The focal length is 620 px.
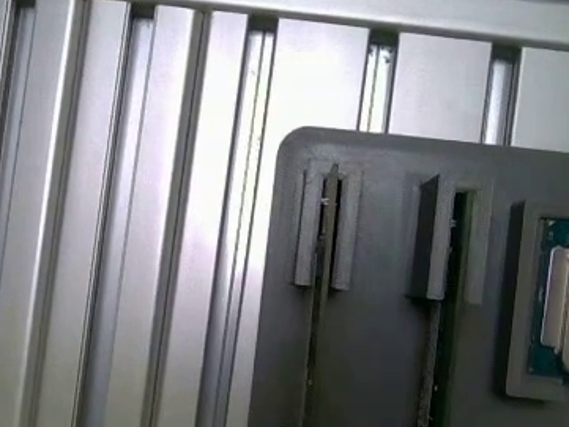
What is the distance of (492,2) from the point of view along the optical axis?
212mm

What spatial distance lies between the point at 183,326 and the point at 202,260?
0.87 inches

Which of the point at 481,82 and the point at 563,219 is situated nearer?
the point at 563,219

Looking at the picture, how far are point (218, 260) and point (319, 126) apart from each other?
0.053 meters

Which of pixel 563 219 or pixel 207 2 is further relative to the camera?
pixel 207 2

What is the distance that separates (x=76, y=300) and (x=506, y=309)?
134mm

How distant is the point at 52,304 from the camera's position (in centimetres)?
19.6

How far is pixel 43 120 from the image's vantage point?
20.4 cm

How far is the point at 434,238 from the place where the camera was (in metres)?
0.170

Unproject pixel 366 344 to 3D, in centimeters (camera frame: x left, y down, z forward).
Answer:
(-2.5, 4.0, 18.7)

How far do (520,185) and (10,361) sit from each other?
170mm

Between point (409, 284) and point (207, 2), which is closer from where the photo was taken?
point (409, 284)

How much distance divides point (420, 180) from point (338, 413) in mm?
75

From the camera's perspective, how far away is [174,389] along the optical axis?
19.4 cm

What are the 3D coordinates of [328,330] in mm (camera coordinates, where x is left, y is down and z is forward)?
(-13, 36, 187)

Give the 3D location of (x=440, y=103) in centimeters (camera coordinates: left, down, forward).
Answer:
(-5.0, -3.5, 20.6)

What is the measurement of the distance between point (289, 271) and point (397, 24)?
0.089 m

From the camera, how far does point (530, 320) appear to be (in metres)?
0.180

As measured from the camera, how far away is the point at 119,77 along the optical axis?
0.207m

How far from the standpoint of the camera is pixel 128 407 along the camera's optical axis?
0.630 feet

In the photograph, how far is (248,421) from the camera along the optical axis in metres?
0.184
